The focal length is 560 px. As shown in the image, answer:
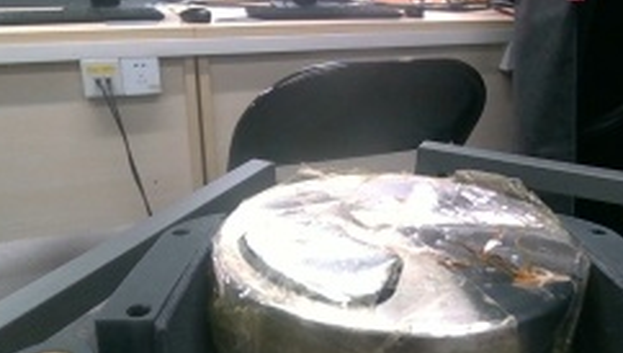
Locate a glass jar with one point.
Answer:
(397, 297)

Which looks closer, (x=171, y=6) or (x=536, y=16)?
(x=536, y=16)

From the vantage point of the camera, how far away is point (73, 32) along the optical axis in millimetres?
1266

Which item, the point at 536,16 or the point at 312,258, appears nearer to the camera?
the point at 312,258

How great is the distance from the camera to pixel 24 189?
1305 mm

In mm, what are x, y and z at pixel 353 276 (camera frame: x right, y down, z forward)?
(6, 14, 78)

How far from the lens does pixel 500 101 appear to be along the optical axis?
165.4 centimetres

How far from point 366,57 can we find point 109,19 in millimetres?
653

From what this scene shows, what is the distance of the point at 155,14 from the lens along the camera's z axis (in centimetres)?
146.0

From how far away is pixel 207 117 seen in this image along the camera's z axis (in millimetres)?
1408

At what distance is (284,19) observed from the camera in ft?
4.912

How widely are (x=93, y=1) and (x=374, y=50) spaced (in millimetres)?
800

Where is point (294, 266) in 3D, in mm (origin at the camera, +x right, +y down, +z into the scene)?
(-2, 13, 80)

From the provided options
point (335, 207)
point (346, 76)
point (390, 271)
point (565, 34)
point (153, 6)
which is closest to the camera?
point (390, 271)

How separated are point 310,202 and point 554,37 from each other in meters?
1.350

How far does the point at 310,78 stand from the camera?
0.789 m

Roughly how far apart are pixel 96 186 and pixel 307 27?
652mm

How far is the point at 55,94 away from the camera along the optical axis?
1.265 metres
